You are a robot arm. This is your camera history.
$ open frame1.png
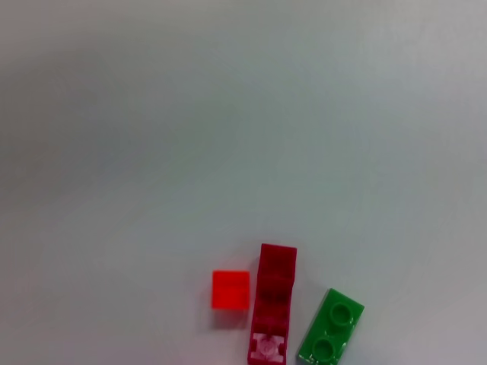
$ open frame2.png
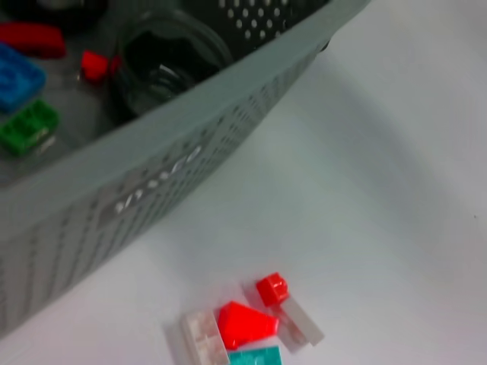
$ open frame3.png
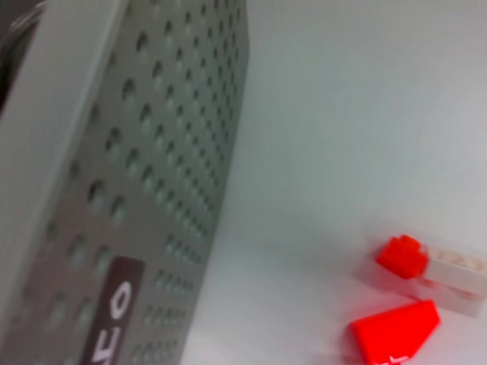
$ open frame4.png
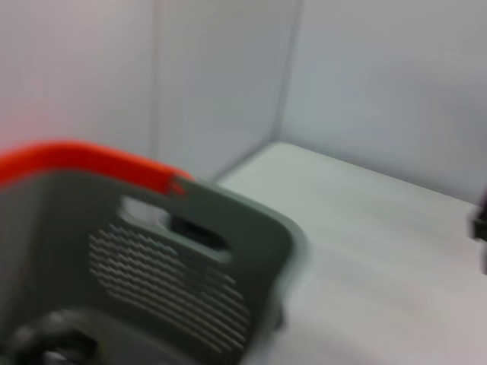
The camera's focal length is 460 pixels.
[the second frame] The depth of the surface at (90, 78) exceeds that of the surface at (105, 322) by 0.051 meters.
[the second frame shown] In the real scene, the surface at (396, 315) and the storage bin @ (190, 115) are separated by 0.253 meters, point to point.
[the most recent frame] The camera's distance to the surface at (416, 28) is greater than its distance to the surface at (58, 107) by 0.301 meters.
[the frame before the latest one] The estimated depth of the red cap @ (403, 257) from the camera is 0.186 meters.
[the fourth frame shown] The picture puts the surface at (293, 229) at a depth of 0.320 meters.
